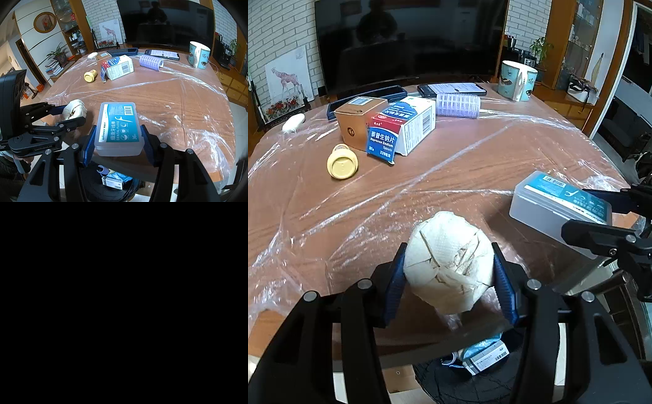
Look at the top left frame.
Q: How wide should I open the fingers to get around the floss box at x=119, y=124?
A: 5 cm
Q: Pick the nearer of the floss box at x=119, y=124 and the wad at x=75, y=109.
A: the floss box
